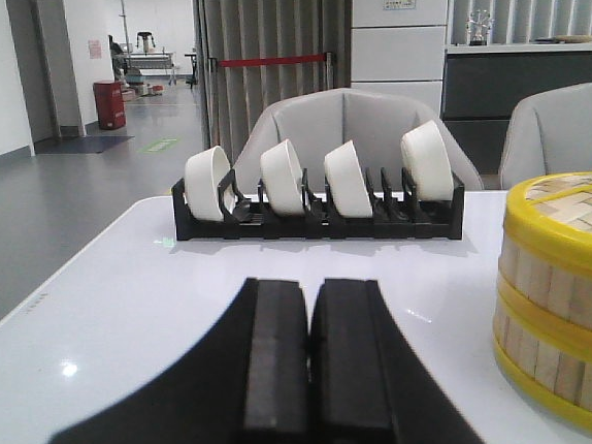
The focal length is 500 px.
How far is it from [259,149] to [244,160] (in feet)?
0.152

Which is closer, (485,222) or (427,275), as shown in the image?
(427,275)

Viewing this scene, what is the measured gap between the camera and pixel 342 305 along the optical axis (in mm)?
104

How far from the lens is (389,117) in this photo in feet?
3.657

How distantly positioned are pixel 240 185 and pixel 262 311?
0.858m

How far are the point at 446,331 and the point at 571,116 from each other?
848mm

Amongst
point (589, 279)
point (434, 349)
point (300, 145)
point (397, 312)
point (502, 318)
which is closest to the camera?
point (589, 279)

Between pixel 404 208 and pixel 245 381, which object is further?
pixel 404 208

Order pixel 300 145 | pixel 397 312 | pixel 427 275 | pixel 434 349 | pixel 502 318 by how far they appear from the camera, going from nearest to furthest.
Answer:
pixel 502 318 < pixel 434 349 < pixel 397 312 < pixel 427 275 < pixel 300 145

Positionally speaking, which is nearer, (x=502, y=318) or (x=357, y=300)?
(x=357, y=300)

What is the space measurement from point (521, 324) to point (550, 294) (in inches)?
1.71

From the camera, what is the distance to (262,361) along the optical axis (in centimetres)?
8.7

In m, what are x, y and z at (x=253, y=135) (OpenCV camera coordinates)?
(-0.088, -0.178, 1.040)

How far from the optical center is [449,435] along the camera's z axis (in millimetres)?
72

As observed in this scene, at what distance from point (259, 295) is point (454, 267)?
54.8 cm

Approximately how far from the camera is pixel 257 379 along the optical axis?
83 millimetres

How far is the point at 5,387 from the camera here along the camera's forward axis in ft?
1.418

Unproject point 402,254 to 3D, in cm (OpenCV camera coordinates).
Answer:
(13.9, 4.2, 65.9)

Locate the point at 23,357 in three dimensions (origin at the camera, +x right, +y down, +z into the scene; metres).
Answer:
(-0.246, 0.122, 0.473)

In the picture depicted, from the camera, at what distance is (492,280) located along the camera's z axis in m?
0.584

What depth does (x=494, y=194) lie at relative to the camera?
2.911 ft

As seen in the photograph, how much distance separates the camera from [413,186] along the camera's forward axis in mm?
714

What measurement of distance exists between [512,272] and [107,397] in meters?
0.337
